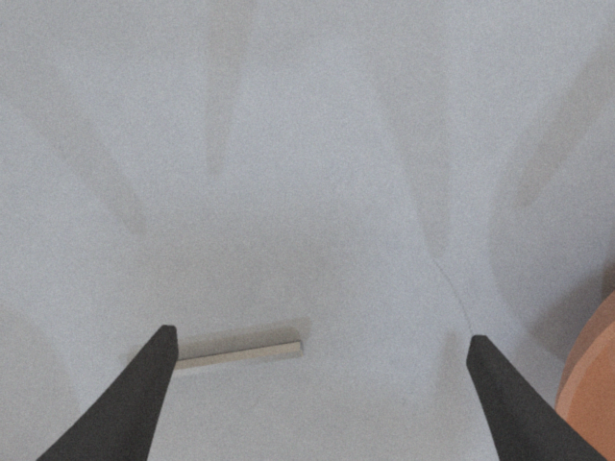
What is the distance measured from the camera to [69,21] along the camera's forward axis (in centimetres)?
11.4

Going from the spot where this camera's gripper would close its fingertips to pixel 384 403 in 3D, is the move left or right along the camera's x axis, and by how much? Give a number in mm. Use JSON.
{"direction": "right", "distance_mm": 21}

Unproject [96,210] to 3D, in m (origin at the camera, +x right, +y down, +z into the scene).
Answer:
(-0.055, -0.005, 0.136)

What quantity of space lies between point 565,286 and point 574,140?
42 millimetres

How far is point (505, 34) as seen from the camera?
0.112 m

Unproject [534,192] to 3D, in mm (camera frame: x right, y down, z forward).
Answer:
(56, -9, 129)

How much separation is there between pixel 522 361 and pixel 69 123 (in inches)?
5.54

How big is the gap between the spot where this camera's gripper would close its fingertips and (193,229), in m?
0.045

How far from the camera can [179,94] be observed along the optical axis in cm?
12.1

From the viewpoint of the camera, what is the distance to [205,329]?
0.154 metres

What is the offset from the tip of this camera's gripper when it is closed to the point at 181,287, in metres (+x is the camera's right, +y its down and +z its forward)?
(-0.040, -0.013, 0.016)

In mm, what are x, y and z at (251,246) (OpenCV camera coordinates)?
(-15, 4, 140)

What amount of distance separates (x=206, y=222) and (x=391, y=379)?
0.248 feet

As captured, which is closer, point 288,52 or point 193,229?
point 288,52

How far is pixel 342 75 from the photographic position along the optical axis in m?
0.117

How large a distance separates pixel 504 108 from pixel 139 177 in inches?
3.50

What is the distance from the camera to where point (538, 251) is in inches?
5.42

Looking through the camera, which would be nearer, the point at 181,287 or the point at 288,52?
the point at 288,52

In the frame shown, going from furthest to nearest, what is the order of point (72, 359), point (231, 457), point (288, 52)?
point (231, 457), point (72, 359), point (288, 52)

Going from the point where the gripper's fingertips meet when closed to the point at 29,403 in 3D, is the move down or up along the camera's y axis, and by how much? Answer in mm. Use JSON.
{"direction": "down", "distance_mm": 28}

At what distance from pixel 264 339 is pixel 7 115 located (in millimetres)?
89

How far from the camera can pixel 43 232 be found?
0.140 metres

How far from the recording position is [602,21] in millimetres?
110

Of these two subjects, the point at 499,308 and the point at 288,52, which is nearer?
the point at 288,52

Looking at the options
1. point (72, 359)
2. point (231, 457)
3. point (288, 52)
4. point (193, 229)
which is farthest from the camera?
point (231, 457)

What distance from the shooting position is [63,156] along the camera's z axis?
5.08 inches

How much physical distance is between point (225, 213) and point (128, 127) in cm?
3.1
